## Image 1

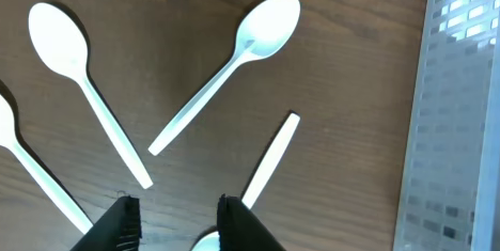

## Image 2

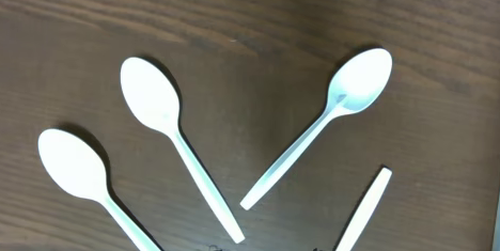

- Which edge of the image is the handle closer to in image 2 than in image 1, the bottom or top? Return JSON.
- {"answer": "bottom"}
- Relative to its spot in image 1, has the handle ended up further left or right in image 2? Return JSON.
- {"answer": "right"}
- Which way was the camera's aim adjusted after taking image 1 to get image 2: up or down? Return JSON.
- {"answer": "up"}
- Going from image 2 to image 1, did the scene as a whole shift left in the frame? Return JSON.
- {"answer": "yes"}
